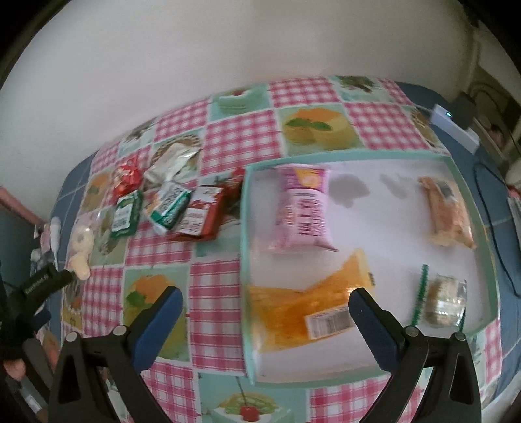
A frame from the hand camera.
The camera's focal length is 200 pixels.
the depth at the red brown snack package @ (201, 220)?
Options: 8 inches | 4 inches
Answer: 8 inches
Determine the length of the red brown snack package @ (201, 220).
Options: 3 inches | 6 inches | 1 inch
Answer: 3 inches
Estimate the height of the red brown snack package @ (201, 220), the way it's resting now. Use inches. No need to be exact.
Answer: 1 inch
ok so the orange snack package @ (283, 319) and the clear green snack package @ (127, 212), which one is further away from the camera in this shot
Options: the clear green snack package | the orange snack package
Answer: the clear green snack package
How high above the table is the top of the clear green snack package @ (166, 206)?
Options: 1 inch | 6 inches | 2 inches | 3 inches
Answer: 1 inch
